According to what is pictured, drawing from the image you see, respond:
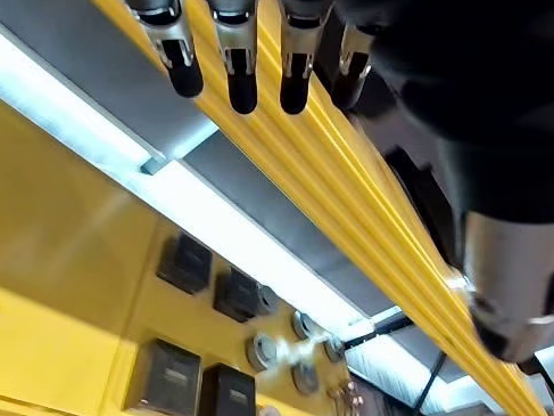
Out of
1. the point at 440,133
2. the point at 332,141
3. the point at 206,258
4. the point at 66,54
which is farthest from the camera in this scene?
the point at 66,54

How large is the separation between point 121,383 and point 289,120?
505 millimetres

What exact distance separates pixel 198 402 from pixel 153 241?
0.315 metres

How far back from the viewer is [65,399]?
45.2cm

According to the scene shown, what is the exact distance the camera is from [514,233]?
0.066 m

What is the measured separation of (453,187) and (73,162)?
2.402ft

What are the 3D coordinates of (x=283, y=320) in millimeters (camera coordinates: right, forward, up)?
(18, 953, -302)

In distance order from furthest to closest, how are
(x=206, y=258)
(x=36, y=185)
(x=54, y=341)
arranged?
(x=206, y=258)
(x=36, y=185)
(x=54, y=341)

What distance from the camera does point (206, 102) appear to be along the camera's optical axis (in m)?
0.196

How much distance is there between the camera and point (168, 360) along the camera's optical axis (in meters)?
0.579

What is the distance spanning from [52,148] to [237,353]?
541mm

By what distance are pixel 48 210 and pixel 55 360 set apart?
0.775 feet

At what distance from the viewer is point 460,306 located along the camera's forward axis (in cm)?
33.1

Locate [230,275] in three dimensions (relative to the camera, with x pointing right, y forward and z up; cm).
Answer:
(-10.7, 80.7, -15.3)

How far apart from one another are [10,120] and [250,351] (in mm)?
634

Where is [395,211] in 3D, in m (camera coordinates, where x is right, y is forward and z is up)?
(0.082, 0.249, -0.002)

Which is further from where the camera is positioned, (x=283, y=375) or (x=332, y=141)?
(x=283, y=375)

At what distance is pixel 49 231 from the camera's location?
1.813ft

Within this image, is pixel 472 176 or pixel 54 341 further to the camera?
pixel 54 341

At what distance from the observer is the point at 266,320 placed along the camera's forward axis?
0.894 metres

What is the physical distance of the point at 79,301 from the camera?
534 mm

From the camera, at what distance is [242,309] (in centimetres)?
78.1

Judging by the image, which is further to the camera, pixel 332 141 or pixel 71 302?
pixel 71 302
